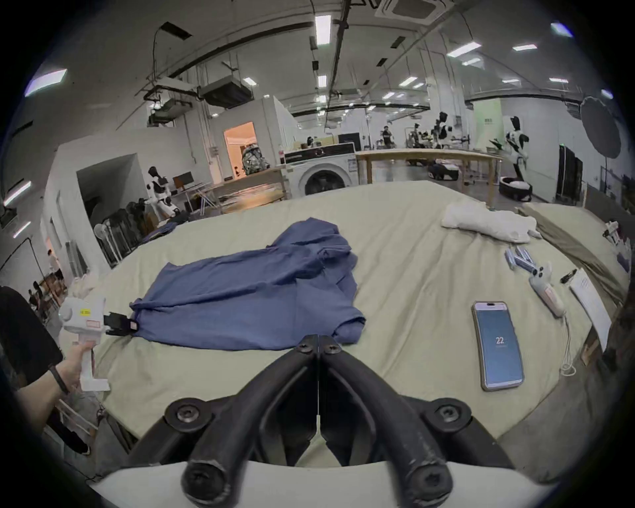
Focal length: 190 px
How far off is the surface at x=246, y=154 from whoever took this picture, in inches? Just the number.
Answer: 64
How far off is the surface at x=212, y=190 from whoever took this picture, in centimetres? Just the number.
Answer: 163
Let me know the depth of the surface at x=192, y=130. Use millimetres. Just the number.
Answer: 4409
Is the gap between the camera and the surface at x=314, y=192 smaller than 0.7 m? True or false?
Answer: False
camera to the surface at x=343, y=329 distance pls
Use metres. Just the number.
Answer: 0.26
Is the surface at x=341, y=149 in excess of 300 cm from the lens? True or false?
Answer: False
